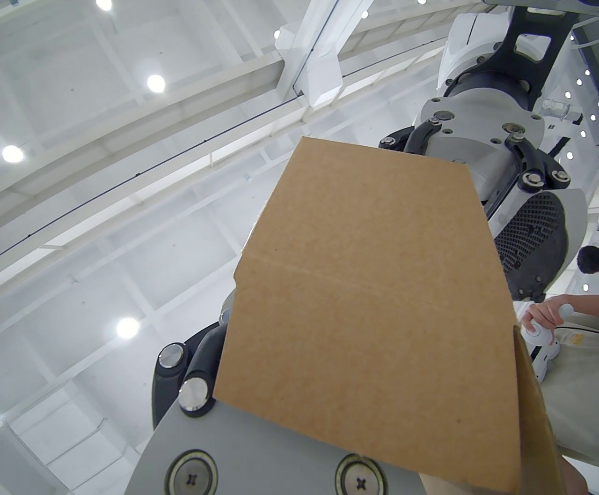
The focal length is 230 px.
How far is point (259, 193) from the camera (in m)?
3.849
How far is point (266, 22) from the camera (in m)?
3.388
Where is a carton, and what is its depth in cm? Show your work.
Location: (370, 300)
Edges: (234, 280), (519, 334)
Span in pixels = sqrt((519 - 234)^2 + (334 - 280)^2) = 290 px
Actual span: about 7.7 cm
Distance from the camera = focal length * actual span / span in pixels = 230 * 7.7 / 290 = 6.1 cm
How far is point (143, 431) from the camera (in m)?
3.248
